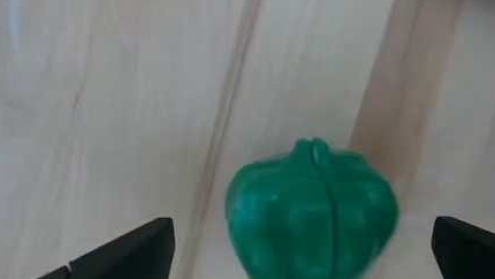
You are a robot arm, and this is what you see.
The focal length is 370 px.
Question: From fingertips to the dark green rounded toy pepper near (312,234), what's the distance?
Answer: 2 mm.

